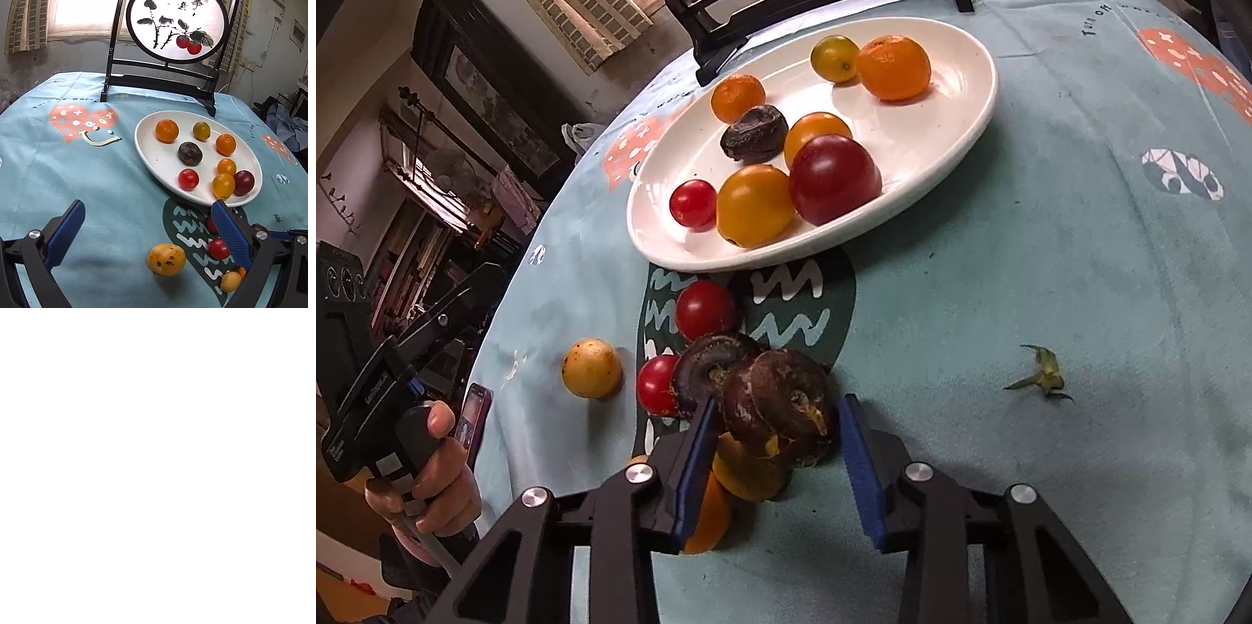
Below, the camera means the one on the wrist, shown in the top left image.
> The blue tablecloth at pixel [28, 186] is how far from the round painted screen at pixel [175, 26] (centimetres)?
Looks like 51.7 centimetres.
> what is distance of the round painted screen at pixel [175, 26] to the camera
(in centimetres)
I'd say 36.6 centimetres.
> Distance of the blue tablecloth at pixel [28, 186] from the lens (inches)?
About 6.9 inches.
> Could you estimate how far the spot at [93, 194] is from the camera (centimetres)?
It's about 20.0 centimetres away.
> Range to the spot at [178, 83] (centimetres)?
Its depth is about 49.6 centimetres.
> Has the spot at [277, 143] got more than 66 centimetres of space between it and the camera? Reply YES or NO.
NO
